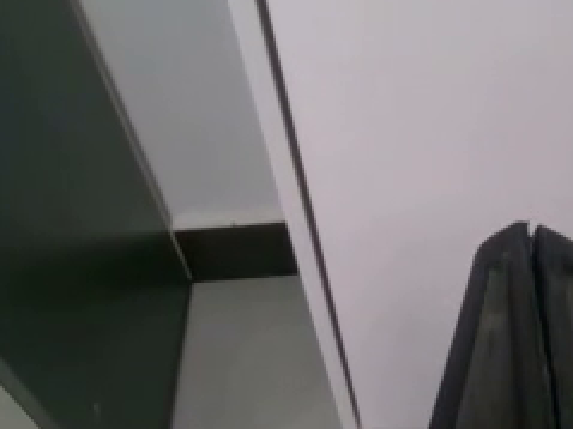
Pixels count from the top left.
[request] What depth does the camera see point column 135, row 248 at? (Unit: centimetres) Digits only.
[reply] 68.1
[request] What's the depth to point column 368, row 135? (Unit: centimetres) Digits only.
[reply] 32.9
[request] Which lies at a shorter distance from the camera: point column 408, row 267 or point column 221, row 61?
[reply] point column 408, row 267
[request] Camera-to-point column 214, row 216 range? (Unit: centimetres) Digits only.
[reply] 76.1
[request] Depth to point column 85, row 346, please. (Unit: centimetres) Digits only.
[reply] 56.7
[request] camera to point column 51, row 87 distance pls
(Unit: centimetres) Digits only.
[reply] 56.5
